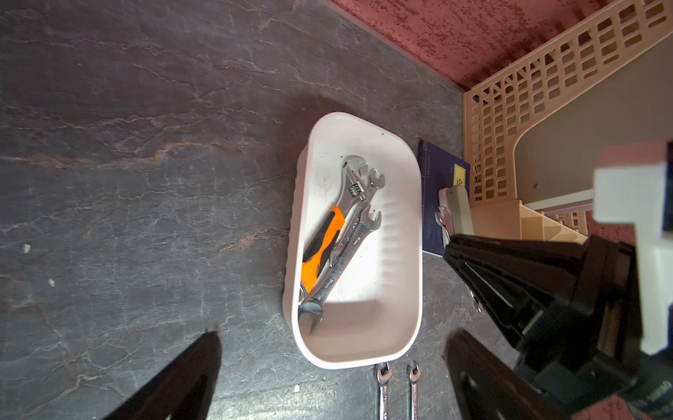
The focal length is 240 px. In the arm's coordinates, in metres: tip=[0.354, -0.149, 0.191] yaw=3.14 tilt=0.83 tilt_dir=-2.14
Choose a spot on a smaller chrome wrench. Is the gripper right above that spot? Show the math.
Smaller chrome wrench: at (384, 372)
Going straight down, the gripper lands at: (245, 291)
Offset right in the picture ≈ 0.186 m
Offset up in the picture ≈ -0.110 m
Picture right, in the arm's axes = (cos(yaw), sin(yaw)) = (cos(3.14), sin(3.14)) = (-1.000, 0.002)
Picture up, in the arm's axes = (-sin(yaw), cos(yaw)) = (-0.002, -1.000)
Move = offset right × picture right + offset up × picture up = 0.186 × (-1.000, 0.002) + (-0.110) × (-0.002, -1.000) = (-0.186, 0.110) m
Target = tip + move = (0.354, -0.149) + (-0.186, 0.110) = (0.168, -0.039) m
Distance to move = √((-0.186)² + 0.110²) = 0.216 m
Lined up (within 0.02 m)? 0.216 ≥ 0.02, so no
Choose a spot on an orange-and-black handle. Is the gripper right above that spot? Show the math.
Orange-and-black handle: at (319, 250)
Going straight down, the gripper lands at: (245, 291)
Offset right in the picture ≈ 0.079 m
Offset up in the picture ≈ 0.042 m
Picture right, in the arm's axes = (cos(yaw), sin(yaw)) = (cos(3.14), sin(3.14)) = (-1.000, 0.002)
Picture up, in the arm's axes = (-sin(yaw), cos(yaw)) = (-0.002, -1.000)
Move = offset right × picture right + offset up × picture up = 0.079 × (-1.000, 0.002) + 0.042 × (-0.002, -1.000) = (-0.079, -0.042) m
Target = tip + move = (0.354, -0.149) + (-0.079, -0.042) = (0.275, -0.191) m
Distance to move = √((-0.079)² + (-0.042)²) = 0.089 m
Lined up (within 0.02 m)? 0.089 ≥ 0.02, so no
